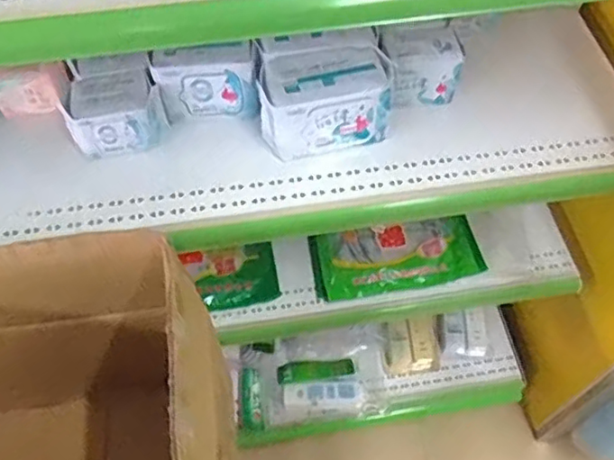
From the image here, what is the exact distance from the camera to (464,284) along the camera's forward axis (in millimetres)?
1025

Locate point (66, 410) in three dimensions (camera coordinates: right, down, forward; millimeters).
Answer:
(-451, 338, 1167)

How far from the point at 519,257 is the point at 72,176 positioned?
757mm

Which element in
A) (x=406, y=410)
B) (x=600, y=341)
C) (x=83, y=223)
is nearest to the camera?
(x=83, y=223)

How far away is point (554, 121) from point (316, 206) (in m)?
0.349

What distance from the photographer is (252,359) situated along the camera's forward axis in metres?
1.336

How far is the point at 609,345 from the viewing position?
116.4 centimetres

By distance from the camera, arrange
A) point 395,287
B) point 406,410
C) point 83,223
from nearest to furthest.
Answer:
point 83,223 < point 395,287 < point 406,410

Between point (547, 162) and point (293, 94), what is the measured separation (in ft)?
1.124

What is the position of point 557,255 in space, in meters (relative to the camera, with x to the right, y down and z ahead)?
(0.435, 0.044, 1.080)

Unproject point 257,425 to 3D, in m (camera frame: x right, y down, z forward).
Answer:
(-0.103, 0.407, 1.294)

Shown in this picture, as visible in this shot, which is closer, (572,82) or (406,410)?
(572,82)

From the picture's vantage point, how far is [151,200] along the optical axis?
77.0cm

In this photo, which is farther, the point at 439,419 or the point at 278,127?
the point at 439,419

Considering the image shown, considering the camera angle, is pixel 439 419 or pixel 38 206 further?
pixel 439 419

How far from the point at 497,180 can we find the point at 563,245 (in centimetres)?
39.7

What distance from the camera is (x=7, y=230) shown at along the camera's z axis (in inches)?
29.40

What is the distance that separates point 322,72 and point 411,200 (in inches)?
7.59

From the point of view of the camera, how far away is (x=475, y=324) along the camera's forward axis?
1363 millimetres

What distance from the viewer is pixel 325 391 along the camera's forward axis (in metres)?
1.296

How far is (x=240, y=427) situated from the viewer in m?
1.296

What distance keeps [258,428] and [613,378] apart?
2.265 ft

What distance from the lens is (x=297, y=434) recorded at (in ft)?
4.328
